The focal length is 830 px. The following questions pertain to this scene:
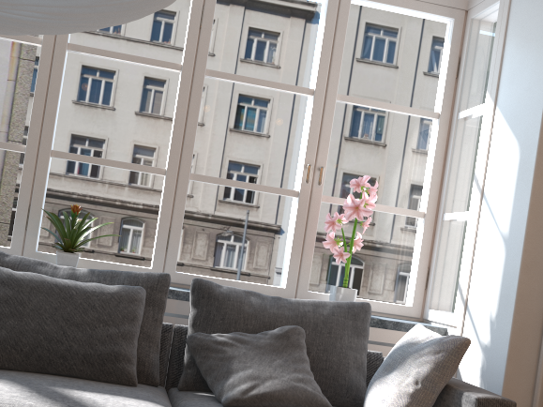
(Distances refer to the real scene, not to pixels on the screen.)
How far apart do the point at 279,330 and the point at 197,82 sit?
141cm

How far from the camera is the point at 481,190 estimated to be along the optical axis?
3937 mm

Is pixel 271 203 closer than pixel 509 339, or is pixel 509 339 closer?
pixel 509 339

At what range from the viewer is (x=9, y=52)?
57.9 meters

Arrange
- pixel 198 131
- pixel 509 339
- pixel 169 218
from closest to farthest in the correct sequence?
1. pixel 509 339
2. pixel 169 218
3. pixel 198 131

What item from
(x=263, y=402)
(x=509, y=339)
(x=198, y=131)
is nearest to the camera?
(x=263, y=402)

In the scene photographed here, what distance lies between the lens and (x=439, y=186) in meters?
4.42

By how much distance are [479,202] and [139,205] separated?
5529 cm

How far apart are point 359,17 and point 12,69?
2410 cm

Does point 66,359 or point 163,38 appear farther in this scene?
point 163,38

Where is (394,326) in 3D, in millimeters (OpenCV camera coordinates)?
(594, 597, 4006)

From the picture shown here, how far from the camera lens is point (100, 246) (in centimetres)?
5800

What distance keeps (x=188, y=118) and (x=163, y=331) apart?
45.6 inches

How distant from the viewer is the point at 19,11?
1.84 metres

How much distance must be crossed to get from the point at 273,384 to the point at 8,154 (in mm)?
57590

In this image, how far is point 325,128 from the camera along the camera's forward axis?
4.31 m

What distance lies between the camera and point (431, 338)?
319 cm

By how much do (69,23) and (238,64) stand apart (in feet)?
188

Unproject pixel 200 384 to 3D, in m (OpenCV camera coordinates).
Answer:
(-0.29, 0.75, 3.37)

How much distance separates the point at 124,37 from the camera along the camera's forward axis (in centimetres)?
5908

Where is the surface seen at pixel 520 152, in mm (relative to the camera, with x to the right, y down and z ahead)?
(1078, -219, 3643)

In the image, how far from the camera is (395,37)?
5485 cm

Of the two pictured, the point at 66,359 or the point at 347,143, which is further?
the point at 347,143
